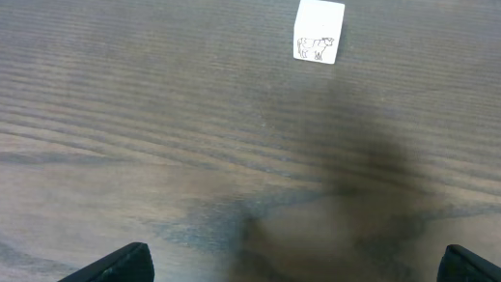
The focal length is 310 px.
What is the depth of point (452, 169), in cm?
19.5
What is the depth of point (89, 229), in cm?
17.5
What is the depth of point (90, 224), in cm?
17.6
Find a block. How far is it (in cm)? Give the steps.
Location: (320, 14)
Edge pixels: (313, 61), (321, 1)
Apparent size = sqrt((321 - 313)**2 + (61 - 1)**2) = 61 px
Real size ~ 4.0 cm
Distance = focal length * real size / apparent size = 310 * 4.0 / 61 = 20.3 cm
